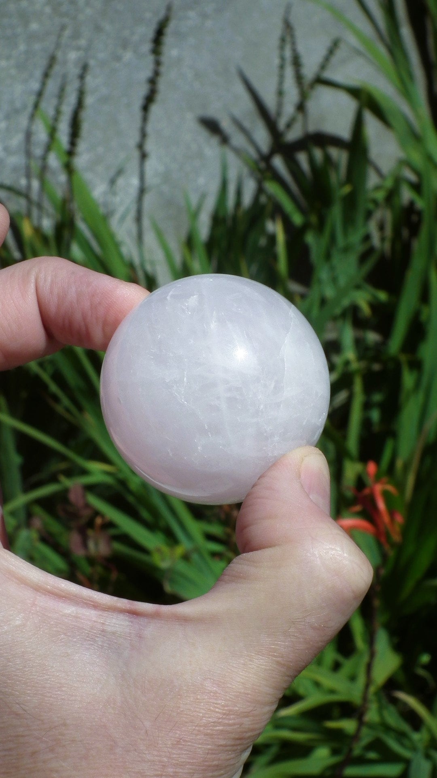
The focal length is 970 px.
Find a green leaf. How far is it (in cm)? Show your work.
Position in the image: (92, 214)
Edge pixels: (39, 108), (126, 279)
Size in the image = √((126 − 39)² + (279 − 108)²) = 192 px
Actual size ≈ 11.7 cm
Distance from the camera = focal length × actual size ÷ size in the image = 970 × 11.7 ÷ 192 = 59.1 cm
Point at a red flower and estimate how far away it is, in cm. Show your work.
Position in the image: (375, 509)
Edge pixels: (367, 463), (385, 548)
Size in the image = √((385 − 367)² + (548 − 463)²) = 87 px
Actual size ≈ 4.7 cm
Distance from the camera = focal length × actual size ÷ size in the image = 970 × 4.7 ÷ 87 = 52.4 cm
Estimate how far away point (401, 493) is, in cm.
56.6
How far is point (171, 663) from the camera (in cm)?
33.7
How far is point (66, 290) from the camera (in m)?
0.46
